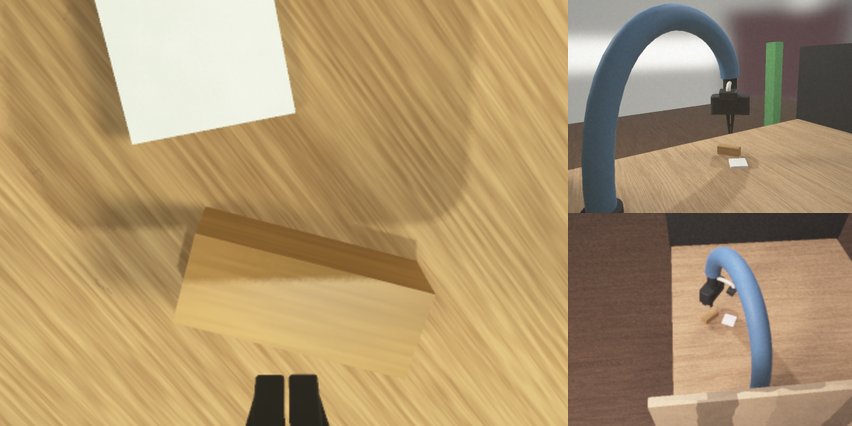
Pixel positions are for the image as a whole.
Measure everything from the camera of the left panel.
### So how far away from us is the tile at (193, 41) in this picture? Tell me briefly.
The tile at (193, 41) sits 20.4 centimeters from the camera.

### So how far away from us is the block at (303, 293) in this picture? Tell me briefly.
The block at (303, 293) sits 20.8 centimeters from the camera.

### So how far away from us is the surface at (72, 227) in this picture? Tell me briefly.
The surface at (72, 227) sits 23.2 centimeters from the camera.

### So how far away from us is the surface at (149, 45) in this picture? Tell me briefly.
The surface at (149, 45) sits 20.4 centimeters from the camera.

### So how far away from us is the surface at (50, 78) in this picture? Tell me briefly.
The surface at (50, 78) sits 21.6 centimeters from the camera.

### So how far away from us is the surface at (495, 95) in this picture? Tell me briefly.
The surface at (495, 95) sits 21.9 centimeters from the camera.

